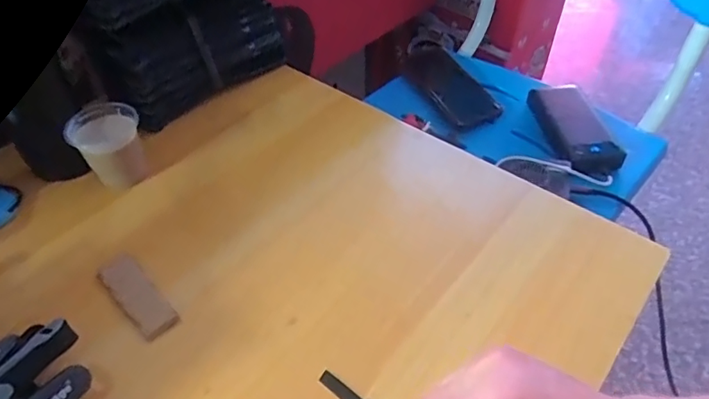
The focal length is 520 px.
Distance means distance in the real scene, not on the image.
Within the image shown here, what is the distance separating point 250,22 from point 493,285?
1.559 ft

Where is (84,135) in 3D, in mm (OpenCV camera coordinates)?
(-271, -64, 516)

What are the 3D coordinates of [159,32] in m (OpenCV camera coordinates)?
(-0.224, -0.192, 0.593)

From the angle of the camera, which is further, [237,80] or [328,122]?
[237,80]

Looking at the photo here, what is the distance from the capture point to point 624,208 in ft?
2.01

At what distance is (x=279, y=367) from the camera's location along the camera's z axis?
378 mm

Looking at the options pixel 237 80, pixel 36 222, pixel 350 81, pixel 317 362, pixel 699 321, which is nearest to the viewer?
pixel 317 362

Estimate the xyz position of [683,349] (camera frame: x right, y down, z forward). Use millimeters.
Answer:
(605, 275, 948)

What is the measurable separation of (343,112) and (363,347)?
305 mm

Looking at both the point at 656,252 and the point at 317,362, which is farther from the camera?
the point at 656,252

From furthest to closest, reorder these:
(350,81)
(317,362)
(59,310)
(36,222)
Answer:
(350,81), (36,222), (59,310), (317,362)

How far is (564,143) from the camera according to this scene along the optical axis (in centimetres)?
68.9

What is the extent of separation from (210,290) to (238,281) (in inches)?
0.92

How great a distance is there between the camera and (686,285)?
1.06 m

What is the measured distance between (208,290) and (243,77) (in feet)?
1.16

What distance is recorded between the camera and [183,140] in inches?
23.81

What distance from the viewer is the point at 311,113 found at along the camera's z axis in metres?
0.61

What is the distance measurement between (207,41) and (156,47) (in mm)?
72

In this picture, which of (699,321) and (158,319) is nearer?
(158,319)

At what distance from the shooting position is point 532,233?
1.550 feet

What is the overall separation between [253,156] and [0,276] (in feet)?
0.87

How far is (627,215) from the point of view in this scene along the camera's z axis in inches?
24.15

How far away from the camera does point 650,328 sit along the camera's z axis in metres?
0.93
